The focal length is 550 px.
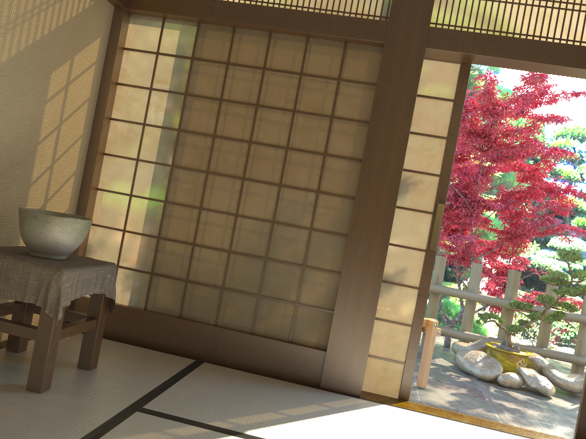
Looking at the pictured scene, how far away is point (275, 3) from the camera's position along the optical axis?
3.68 m

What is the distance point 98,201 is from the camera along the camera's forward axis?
384 centimetres

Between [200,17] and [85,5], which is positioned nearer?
[85,5]

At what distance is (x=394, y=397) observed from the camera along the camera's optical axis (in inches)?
141

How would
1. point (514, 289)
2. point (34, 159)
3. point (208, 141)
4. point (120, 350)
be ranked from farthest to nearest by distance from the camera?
point (514, 289) > point (208, 141) > point (120, 350) > point (34, 159)

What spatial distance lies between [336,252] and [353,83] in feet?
3.64

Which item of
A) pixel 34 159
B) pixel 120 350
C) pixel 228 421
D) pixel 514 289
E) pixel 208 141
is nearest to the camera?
pixel 228 421

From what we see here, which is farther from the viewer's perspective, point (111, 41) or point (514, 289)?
point (514, 289)

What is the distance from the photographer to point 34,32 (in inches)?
119

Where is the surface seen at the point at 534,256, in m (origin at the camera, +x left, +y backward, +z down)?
(-4.11, -9.33, 0.63)

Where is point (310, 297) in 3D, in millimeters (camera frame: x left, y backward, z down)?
(-113, -3585, 511)

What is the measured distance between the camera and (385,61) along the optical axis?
3460 millimetres

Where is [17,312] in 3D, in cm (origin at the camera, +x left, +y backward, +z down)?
(151, -300, 51)

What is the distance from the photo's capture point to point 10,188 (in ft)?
10.1

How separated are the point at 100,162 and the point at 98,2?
105cm

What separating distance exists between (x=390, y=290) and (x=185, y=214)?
57.9 inches

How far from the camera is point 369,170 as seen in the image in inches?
136

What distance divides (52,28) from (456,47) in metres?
2.41

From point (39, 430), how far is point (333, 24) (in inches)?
110

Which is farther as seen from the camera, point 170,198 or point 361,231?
point 170,198

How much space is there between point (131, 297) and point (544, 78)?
156 inches

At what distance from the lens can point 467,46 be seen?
133 inches

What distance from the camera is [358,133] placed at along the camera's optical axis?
357 centimetres
